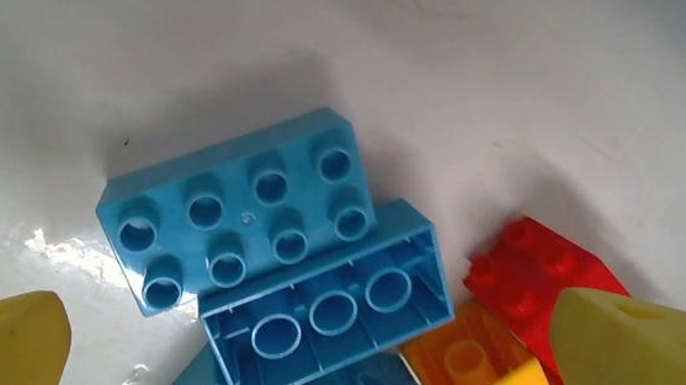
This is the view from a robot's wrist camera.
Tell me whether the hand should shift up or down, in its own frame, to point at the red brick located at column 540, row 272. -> down
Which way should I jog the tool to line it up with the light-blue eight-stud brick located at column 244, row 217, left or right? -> left
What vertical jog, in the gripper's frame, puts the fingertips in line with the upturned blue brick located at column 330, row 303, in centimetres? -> down by 2.6 cm
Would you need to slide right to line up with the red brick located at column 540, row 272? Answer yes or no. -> yes
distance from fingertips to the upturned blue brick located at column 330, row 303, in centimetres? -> approximately 4.0 cm
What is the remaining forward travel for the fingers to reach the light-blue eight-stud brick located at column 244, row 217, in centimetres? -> approximately 2.8 cm
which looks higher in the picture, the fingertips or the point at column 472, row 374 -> the fingertips
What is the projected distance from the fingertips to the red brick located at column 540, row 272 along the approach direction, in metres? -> approximately 0.041 m
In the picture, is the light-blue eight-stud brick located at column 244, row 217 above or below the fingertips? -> above
